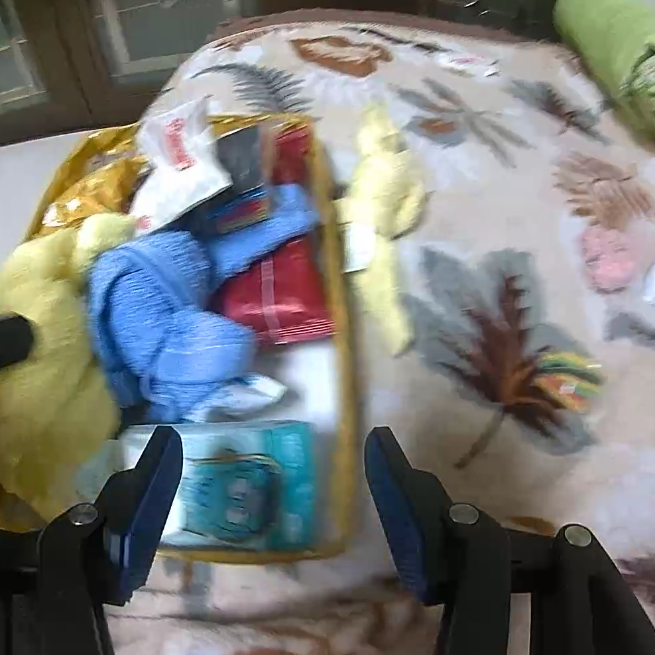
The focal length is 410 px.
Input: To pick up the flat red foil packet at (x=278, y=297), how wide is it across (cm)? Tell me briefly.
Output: The flat red foil packet at (x=278, y=297): about 5.6 cm.
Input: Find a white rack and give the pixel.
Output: This image doesn't seem to have a white rack in it.
